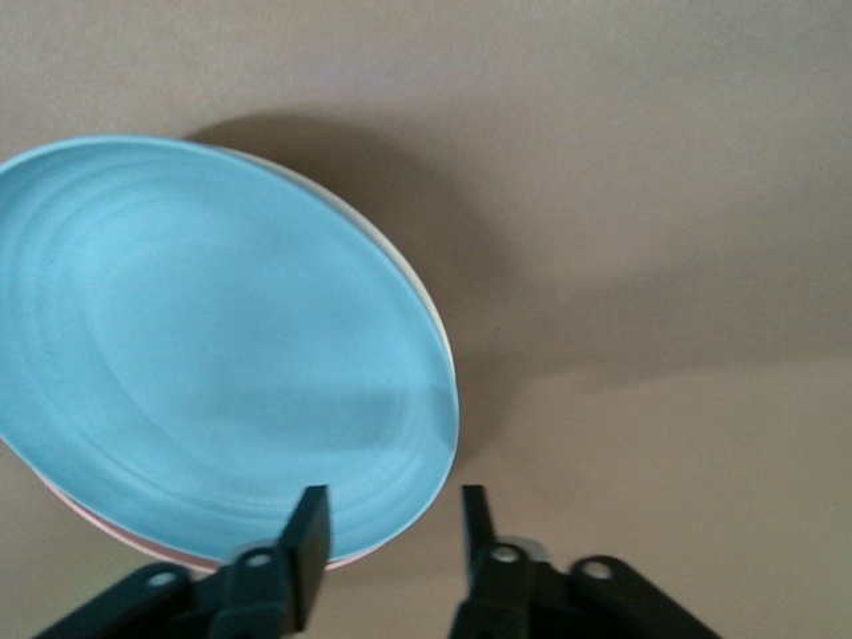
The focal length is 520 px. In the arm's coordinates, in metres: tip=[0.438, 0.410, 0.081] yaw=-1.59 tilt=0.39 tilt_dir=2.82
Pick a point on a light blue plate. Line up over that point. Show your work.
Light blue plate: pixel (220, 345)
Where the gripper would land: (417, 407)
Gap right in the image ≈ -0.085 m
Gap up in the image ≈ 0.018 m
Image right, in the arm's axes = (cos(yaw), sin(yaw)) = (cos(-1.59), sin(-1.59)) = (-0.019, -1.000)
Image up, in the arm's axes = (-sin(yaw), cos(yaw)) = (1.000, -0.019)
Move = gap right · image right + gap up · image up = -0.085 · (-0.019, -1.000) + 0.018 · (1.000, -0.019) = (0.020, 0.085) m
Target = tip + move = (0.438, 0.410) + (0.020, 0.085) = (0.458, 0.495) m
Length of the move = √(0.020² + 0.085²) = 0.087 m
Already lined up (within 0.02 m)? 0.087 ≥ 0.02, so no
